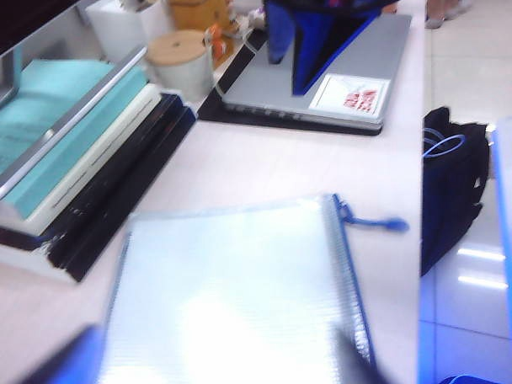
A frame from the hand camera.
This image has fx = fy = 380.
The distance separating the file bag at (235, 296) from the fingertips is 270 mm.
